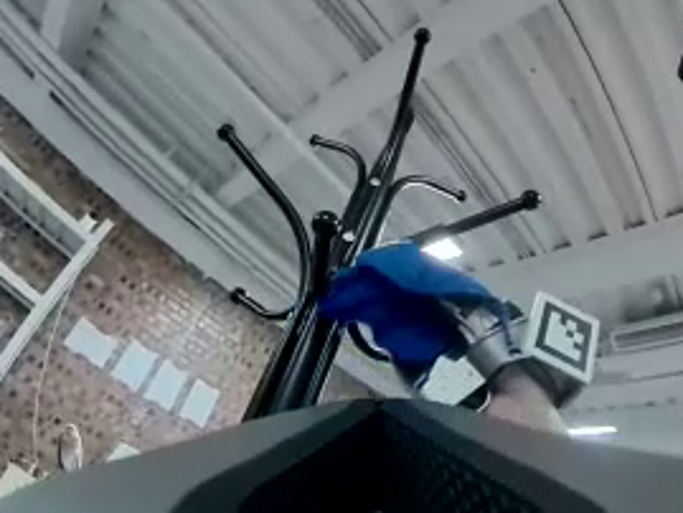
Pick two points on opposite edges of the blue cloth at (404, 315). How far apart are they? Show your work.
Actual span ≈ 9.4 cm
Opposite edges: (382, 345), (443, 264)
Span in pixels = sqrt((443 - 382)^2 + (345 - 264)^2) = 101 px
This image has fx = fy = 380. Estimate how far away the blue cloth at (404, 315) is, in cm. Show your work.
Distance = focal length * actual span / span in pixels = 380 * 9.4 / 101 = 35.4 cm
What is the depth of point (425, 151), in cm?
226.0
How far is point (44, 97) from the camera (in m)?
2.311
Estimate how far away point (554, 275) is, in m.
2.430
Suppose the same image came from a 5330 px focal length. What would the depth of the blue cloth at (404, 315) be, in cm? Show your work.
Distance = focal length * actual span / span in pixels = 5330 * 9.4 / 101 = 496.1 cm
